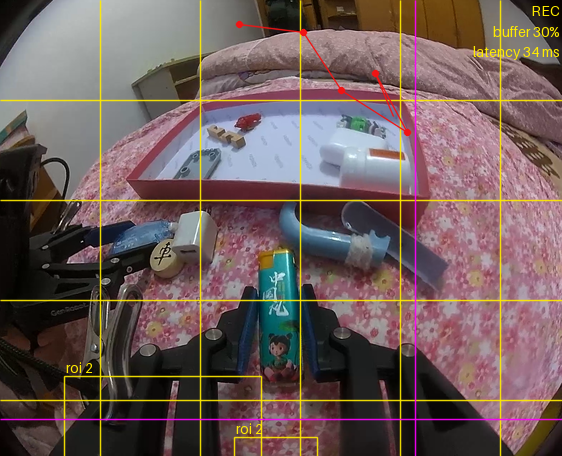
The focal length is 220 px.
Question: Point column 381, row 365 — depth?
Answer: 6.2 cm

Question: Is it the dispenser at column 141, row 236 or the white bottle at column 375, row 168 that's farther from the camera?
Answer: the dispenser

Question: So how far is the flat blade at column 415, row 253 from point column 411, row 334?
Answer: 4.7 cm

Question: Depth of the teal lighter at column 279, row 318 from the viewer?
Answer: 10.7 cm

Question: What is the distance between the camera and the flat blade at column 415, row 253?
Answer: 11.2 cm

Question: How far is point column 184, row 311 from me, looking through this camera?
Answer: 13.2 cm

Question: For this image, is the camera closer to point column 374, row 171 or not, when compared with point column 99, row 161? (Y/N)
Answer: Y

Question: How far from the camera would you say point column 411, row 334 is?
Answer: 9.6 cm

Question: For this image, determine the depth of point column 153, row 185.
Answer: 18.5 cm

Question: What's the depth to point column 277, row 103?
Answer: 25.8 cm

